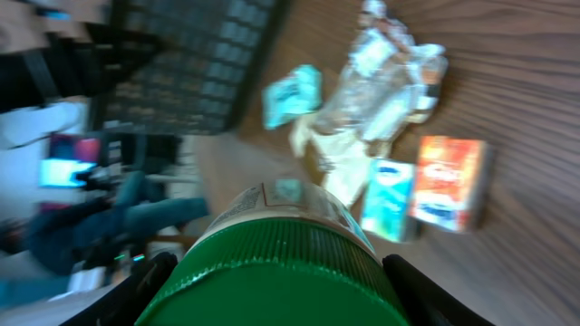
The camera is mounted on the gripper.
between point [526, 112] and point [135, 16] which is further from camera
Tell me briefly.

Point [135, 16] is further away.

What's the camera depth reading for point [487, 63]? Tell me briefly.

Point [487, 63] sits about 9.8 inches away.

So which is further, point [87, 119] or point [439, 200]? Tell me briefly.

It's point [87, 119].

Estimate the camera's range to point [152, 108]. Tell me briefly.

That's 20.3 inches.

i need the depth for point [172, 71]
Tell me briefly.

It's roughly 19.4 inches from the lens.

